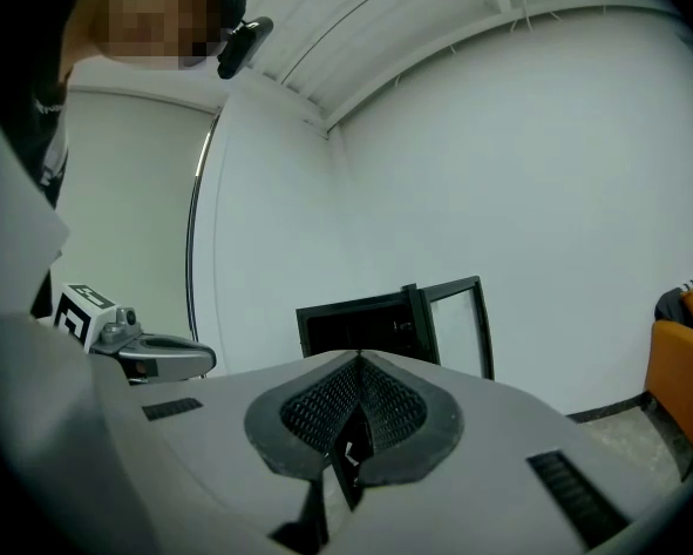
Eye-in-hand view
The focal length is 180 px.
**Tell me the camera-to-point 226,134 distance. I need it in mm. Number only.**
809

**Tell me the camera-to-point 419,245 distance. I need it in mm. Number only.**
1059

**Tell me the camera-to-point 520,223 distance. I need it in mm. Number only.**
638

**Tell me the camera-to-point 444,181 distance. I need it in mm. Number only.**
894

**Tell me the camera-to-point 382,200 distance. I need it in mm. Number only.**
1223

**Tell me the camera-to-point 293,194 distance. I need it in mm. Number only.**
1143

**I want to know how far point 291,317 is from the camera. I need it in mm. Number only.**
992

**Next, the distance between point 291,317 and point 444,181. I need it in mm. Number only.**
1225

